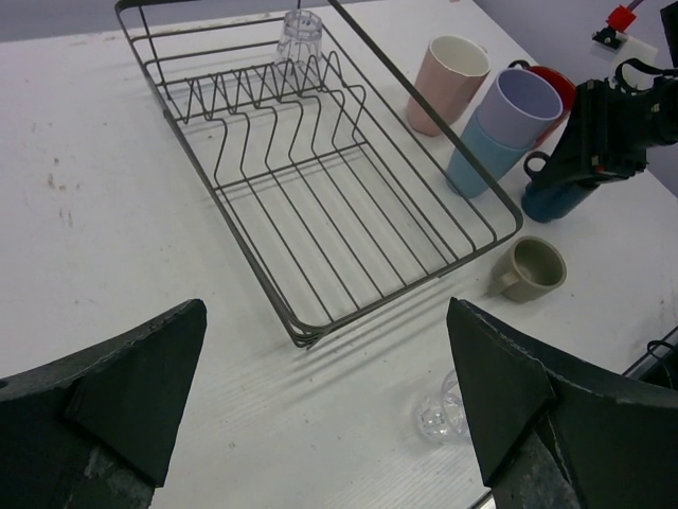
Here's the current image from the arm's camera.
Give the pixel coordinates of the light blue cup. (496, 154)
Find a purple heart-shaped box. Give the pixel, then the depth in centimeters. purple heart-shaped box not visible
